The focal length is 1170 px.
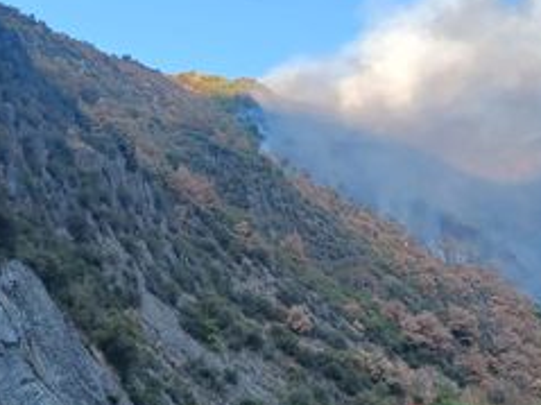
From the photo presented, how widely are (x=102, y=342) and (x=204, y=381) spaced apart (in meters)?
13.9

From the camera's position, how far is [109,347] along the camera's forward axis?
56773mm

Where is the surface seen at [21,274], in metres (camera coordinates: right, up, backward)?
(-9.71, -2.86, -46.59)

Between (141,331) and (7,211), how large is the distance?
1892 centimetres

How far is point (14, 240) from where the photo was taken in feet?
155

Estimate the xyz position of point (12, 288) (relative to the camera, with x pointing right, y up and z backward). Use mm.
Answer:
(-9686, -3262, -44850)

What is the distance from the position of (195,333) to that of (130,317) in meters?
10.3

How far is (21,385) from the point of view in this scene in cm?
4134

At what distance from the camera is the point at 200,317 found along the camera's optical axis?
7457 cm

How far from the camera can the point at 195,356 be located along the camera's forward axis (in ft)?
230

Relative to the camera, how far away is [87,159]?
3016 inches

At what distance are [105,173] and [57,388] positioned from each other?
34.7 meters

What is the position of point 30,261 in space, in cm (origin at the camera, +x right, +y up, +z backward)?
(-999, -248, -4973)

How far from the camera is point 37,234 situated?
182ft

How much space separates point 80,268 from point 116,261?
8346 mm

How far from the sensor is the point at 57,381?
147ft

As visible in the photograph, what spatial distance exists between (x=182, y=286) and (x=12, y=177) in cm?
2029

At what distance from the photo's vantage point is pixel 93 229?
6843 cm
